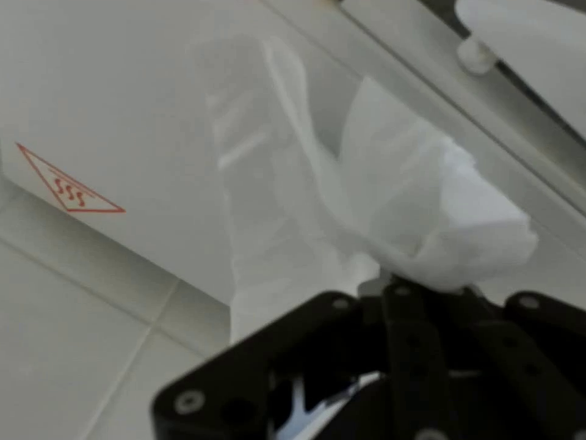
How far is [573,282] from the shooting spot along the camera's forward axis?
0.493 feet

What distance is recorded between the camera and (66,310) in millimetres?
275

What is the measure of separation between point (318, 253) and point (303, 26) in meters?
0.090

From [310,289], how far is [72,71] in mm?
121

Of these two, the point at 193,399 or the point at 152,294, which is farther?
the point at 152,294

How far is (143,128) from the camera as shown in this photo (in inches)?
7.06

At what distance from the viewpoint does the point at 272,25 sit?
0.390ft

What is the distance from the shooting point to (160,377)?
0.290m

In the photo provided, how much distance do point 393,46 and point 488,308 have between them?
73mm

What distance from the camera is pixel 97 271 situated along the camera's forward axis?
0.289 metres

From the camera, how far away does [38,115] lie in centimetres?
19.9

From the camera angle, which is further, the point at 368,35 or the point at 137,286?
the point at 137,286

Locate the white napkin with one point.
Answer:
(401, 178)

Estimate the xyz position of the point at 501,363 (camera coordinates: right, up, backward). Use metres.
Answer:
(0.042, -0.029, -0.088)

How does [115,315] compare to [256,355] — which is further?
[115,315]

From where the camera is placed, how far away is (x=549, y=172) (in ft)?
0.394

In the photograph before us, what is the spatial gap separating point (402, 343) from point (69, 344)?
239 millimetres

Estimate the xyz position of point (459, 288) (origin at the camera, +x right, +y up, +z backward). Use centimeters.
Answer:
(4.8, -2.0, -12.6)
